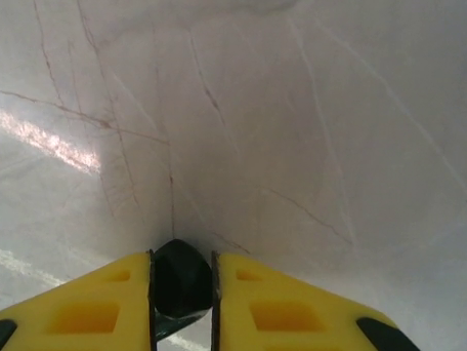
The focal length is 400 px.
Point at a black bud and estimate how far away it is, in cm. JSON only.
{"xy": [180, 280], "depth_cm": 8.5}
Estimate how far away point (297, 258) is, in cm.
9.5
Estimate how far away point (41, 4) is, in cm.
7.8
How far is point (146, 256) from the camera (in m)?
0.087
